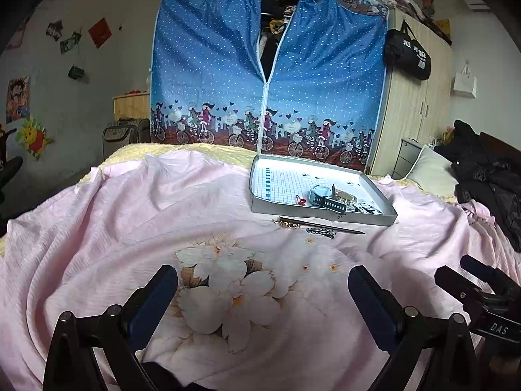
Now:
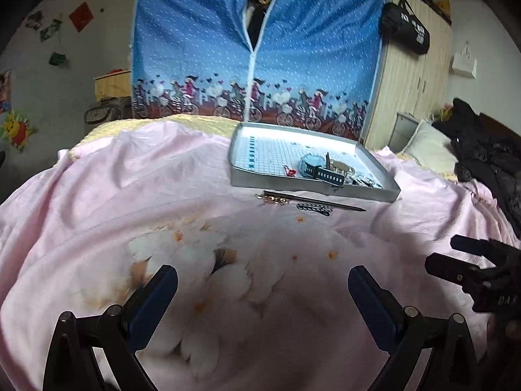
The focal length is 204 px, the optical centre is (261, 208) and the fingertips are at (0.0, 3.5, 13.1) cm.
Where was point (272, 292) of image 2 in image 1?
[289, 291]
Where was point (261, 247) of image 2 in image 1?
[279, 260]
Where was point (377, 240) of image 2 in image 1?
[373, 258]
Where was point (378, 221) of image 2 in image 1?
[375, 242]
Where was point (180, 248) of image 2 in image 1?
[219, 259]
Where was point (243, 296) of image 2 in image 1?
[267, 293]
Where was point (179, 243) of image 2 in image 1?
[217, 255]
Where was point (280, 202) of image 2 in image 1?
[293, 227]
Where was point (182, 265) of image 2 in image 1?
[221, 271]
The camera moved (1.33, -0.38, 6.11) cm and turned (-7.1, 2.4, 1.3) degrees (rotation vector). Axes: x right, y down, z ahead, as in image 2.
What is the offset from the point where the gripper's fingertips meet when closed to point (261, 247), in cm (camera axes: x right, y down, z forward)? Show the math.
Same point in image 1: (279, 260)
Lens distortion: too large to triangulate
Depth ≈ 18.6 cm
Right of the camera = (x − centre x) × depth / focal length = (261 − 261) × 18.6 / 204 = 0.0 cm
Down from the camera = (y − centre y) × depth / focal length = (247 − 208) × 18.6 / 204 = 3.6 cm
From the fingertips = (right, down, depth) − fingertips = (0.0, 3.6, 18.6) − (0.0, 3.5, 13.1) = (0.0, 0.1, 5.5) cm
Would closing now pinch that exact spot? no
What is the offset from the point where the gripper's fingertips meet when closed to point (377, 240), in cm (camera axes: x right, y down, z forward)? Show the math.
Same point in image 1: (373, 258)
Lens distortion: too large to triangulate
Depth ≈ 21.7 cm
Right of the camera ≈ 14.3 cm
Down from the camera ≈ 4.0 cm
From the fingertips = (right, down, depth) − fingertips = (14.3, 4.0, 21.7) − (0.0, 3.5, 13.1) = (14.3, 0.5, 8.6) cm
Would closing now pinch that exact spot? no
